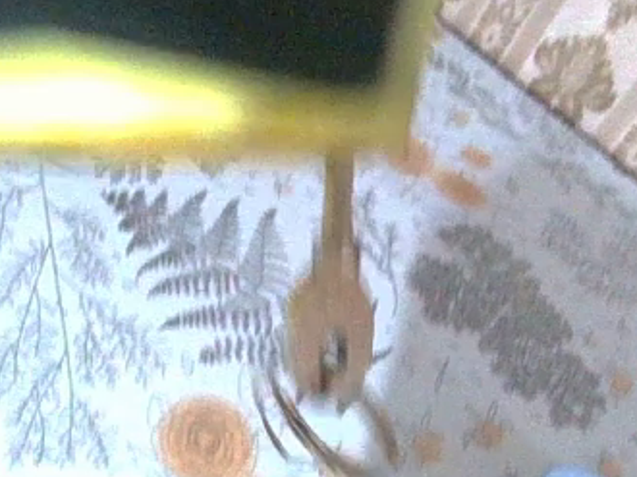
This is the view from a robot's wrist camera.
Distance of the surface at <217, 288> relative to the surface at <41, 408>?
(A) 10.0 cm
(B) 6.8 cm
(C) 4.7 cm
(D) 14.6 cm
A
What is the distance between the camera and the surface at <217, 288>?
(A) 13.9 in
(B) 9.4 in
A
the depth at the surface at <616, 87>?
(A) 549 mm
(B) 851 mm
A
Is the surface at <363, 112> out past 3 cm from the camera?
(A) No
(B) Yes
B
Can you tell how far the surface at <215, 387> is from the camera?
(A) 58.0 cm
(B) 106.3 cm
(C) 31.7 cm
C
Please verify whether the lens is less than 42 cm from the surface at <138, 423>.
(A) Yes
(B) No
A
